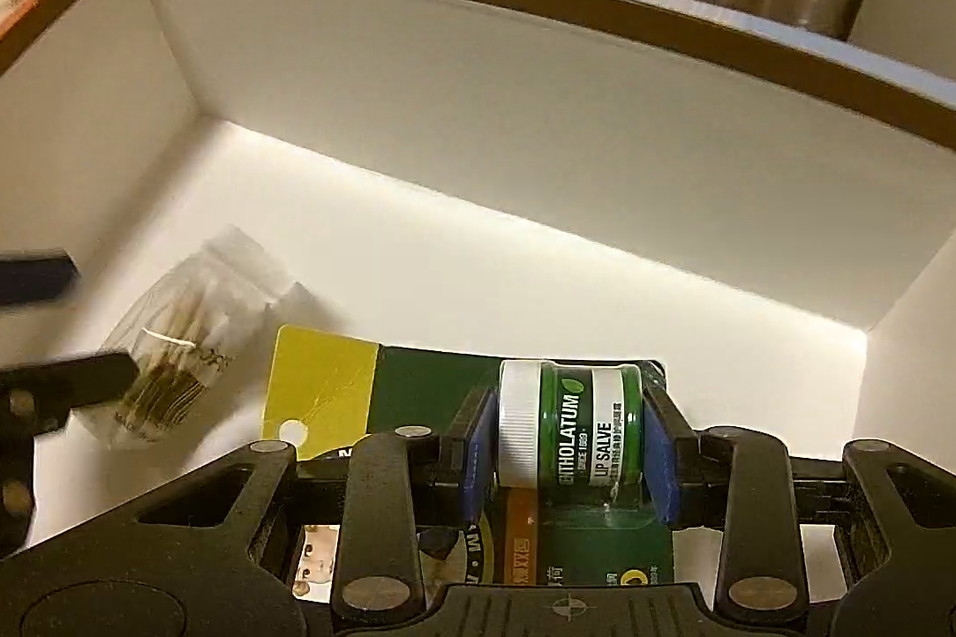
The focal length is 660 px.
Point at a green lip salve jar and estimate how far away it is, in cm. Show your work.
Position in the image: (568, 421)
Edge pixels: (569, 502), (571, 365)
Size in the image = sqrt((571 - 569)^2 + (502 - 365)^2) = 137 px
True size: about 3.0 cm
Depth = focal length * true size / size in the image = 660 * 3.0 / 137 = 14.5 cm
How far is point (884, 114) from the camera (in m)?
0.165
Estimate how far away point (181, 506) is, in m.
0.068
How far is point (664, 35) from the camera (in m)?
0.175
